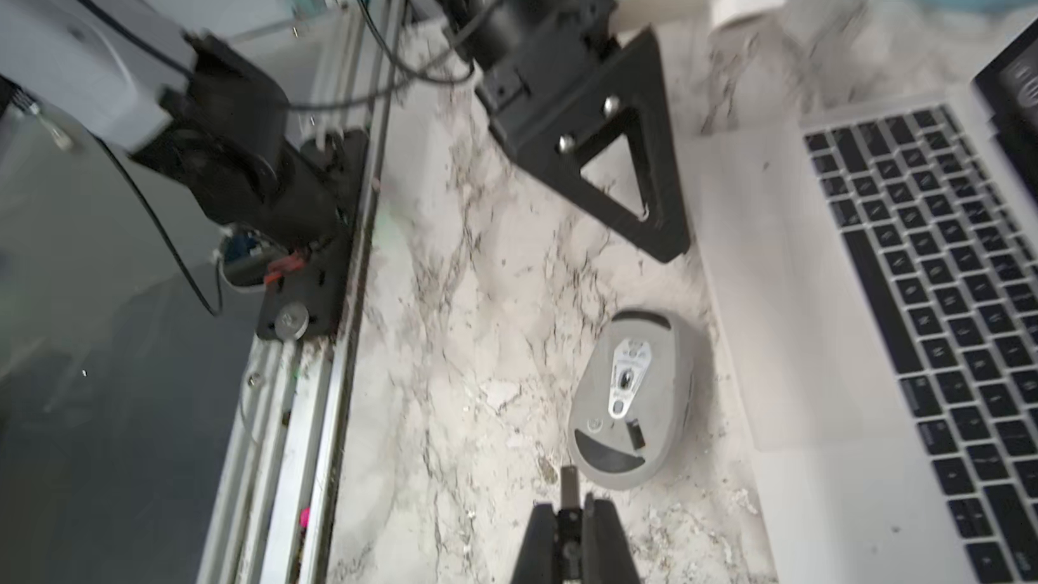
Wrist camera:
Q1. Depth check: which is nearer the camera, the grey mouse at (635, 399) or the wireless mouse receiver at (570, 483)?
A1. the wireless mouse receiver

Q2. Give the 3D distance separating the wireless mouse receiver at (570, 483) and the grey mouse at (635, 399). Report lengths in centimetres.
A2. 14.7 cm

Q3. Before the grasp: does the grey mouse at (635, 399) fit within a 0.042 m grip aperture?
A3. nope

